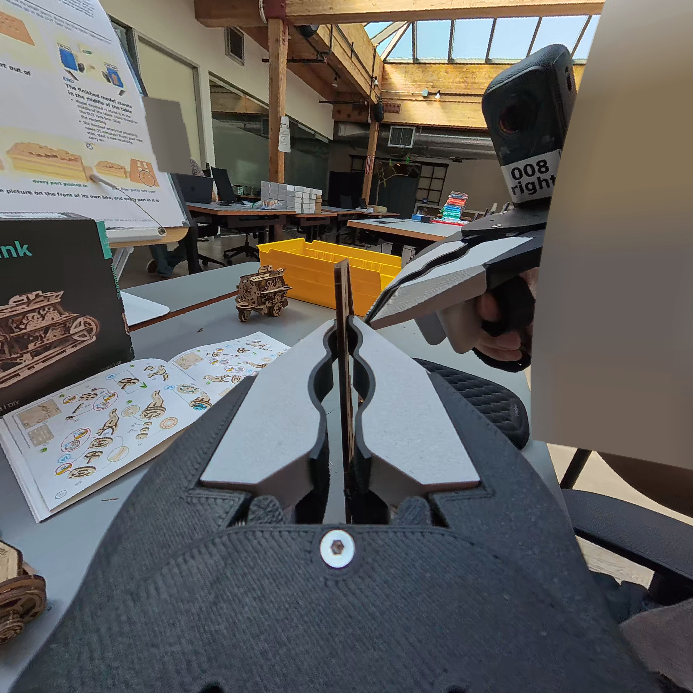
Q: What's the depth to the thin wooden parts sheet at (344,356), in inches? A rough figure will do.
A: The depth is 5 inches.
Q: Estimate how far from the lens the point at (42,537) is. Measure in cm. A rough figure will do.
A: It's roughly 19 centimeters from the lens.
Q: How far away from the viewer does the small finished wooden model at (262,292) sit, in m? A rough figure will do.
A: That's 0.50 meters.
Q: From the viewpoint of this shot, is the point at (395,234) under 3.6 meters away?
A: yes
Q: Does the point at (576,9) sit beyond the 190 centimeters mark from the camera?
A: yes
